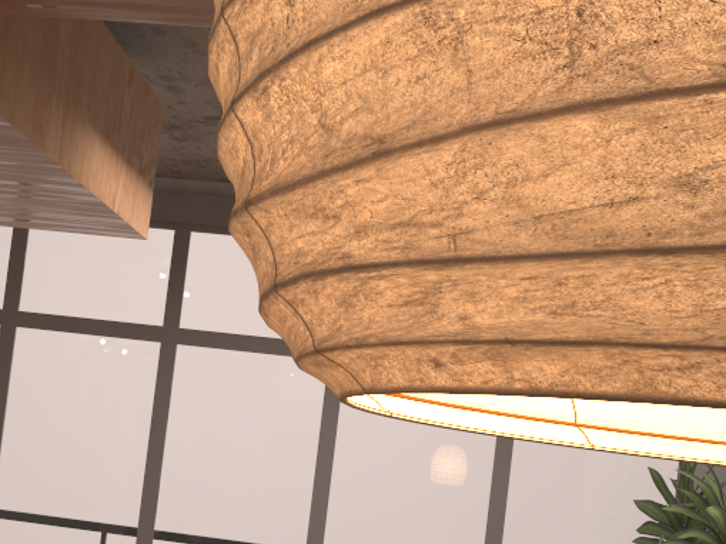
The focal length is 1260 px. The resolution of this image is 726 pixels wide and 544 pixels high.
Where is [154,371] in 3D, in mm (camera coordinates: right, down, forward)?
(-1254, 597, 7506)

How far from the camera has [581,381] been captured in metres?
0.27

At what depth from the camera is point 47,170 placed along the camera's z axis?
417 centimetres

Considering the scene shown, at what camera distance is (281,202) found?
315 millimetres

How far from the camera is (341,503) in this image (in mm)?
7309

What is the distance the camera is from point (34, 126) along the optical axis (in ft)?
12.5

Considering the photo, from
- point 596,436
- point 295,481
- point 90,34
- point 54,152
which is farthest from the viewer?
point 295,481

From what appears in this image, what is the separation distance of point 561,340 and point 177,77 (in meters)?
5.56

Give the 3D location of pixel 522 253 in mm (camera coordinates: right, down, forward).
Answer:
(32, -3, 260)

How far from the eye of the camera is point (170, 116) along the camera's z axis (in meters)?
6.32

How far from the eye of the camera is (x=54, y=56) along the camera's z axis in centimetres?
395

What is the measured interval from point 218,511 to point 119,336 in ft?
4.02

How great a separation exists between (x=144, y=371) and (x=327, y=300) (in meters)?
7.33

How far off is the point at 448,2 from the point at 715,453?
333 millimetres

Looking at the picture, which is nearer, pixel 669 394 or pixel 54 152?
pixel 669 394

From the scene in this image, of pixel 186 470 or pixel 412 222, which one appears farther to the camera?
pixel 186 470

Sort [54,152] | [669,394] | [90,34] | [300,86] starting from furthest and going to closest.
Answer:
[90,34], [54,152], [300,86], [669,394]

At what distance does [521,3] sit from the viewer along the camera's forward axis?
25 centimetres

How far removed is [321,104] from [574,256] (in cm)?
8

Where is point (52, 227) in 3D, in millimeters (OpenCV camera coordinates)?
(-1310, -190, 5262)

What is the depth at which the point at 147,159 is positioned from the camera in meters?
5.20

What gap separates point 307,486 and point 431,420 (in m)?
6.97

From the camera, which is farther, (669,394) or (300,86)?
(300,86)
